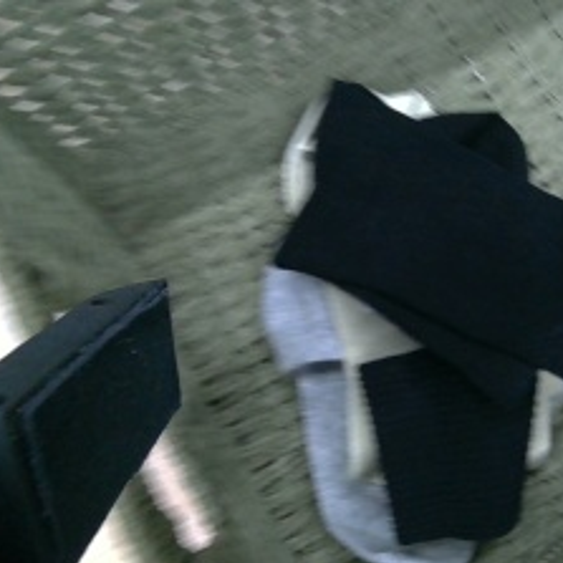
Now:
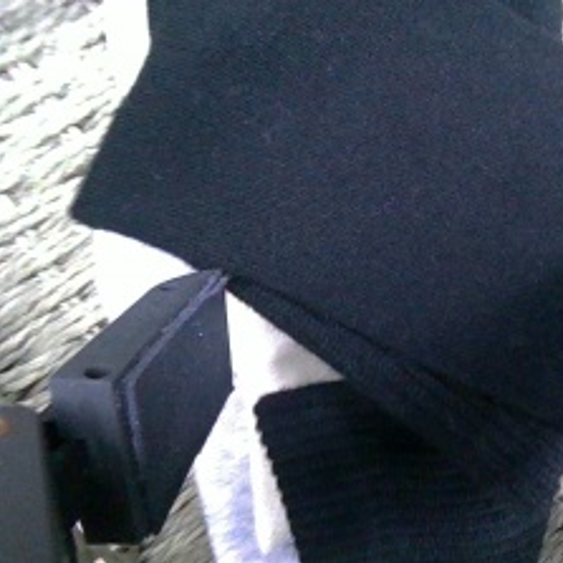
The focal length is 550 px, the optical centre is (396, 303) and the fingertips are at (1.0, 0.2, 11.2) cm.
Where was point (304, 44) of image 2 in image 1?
[388, 185]
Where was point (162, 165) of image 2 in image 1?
[321, 237]
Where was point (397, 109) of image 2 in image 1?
[437, 210]
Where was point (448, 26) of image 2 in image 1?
[467, 177]
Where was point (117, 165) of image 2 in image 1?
[299, 237]
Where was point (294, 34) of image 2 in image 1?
[382, 180]
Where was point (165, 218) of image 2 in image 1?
[322, 262]
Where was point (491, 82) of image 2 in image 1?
[486, 198]
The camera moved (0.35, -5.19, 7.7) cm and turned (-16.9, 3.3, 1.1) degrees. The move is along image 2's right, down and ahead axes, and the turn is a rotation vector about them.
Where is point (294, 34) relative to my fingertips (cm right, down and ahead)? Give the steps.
Match in image 1: (382, 180)
Lens distortion: small
With the camera's turn undone = (382, 180) rotated by (16.9, -3.3, -1.1) degrees = (342, -8)
Shift in x = 342 - 294 = 48 px
Pixels from centre = 342 - 396 = -54 px
Depth = (focal length * move right - pixels from centre * move ahead) / shift = (550 * 0.35 - (-54) * 7.7) / 48 = (192.5 - (-415.8)) / 48 = 608.3 / 48 = 12.7 cm
Right of the camera = (x - centre x) * depth / focal length = (294 - 396) * 12.7 / 550 = -2.4 cm
Down from the camera = (y - centre y) * depth / focal length = (34 - 303) * 12.7 / 550 = -6.2 cm
From the fingertips = (right, down, depth) - fingertips = (-2.4, -6.2, 12.7) - (1.0, 0.2, 11.2) = (-3.4, -6.4, 1.5) cm
Between the fingers? no
